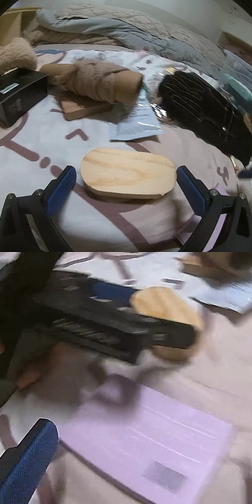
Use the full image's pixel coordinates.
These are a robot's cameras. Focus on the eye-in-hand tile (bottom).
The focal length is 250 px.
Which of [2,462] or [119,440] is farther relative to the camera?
[119,440]

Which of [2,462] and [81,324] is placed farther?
[81,324]

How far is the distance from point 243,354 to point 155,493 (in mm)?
124

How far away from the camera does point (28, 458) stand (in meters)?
0.088

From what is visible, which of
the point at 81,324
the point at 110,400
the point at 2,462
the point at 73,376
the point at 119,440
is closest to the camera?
the point at 2,462

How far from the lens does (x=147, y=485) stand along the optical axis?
0.436ft

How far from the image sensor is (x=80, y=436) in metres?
0.161

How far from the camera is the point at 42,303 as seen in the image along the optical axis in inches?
4.78

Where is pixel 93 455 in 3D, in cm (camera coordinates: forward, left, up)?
(15.1, 2.1, -4.9)

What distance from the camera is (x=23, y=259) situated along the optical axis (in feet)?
0.377

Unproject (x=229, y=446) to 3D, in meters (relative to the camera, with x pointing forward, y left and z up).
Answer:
(0.138, -0.061, -0.043)

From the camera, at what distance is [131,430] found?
15.7 centimetres

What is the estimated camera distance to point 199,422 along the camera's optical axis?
5.98 inches

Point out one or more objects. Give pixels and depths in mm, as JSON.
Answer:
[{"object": "lilac booklet", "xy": [152, 448], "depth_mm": 148}]

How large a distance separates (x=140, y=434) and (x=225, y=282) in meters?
0.186

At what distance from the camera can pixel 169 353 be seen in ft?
0.621

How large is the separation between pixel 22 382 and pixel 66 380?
0.037 metres

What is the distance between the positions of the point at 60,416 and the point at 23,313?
0.083 m
